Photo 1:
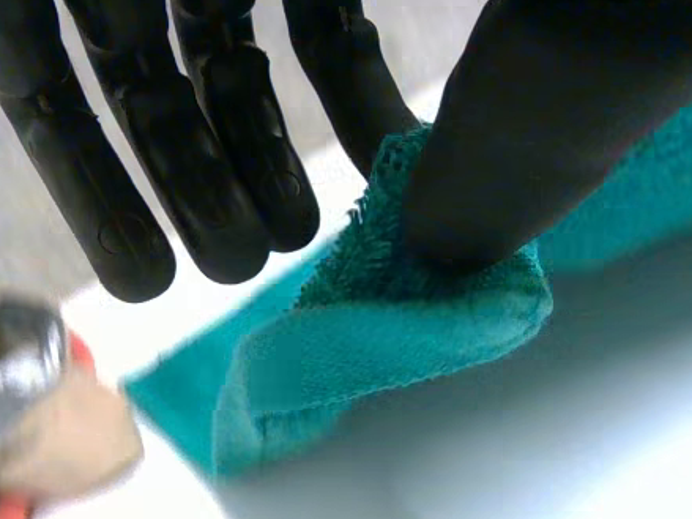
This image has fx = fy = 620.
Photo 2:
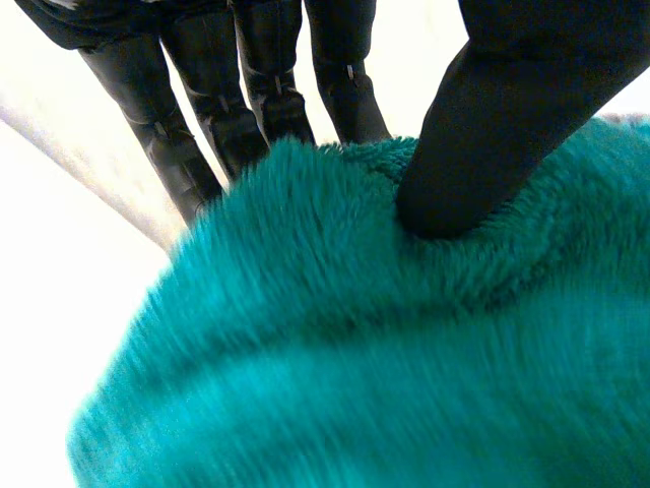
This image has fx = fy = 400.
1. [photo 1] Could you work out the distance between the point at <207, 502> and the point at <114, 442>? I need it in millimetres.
69 mm
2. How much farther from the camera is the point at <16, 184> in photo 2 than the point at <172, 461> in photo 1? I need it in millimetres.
114 mm
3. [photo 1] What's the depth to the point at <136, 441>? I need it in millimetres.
324 mm
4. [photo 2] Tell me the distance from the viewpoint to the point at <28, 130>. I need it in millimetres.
459 mm
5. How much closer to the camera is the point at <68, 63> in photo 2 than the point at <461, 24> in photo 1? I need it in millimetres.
382 mm
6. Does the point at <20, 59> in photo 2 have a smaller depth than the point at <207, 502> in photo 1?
no
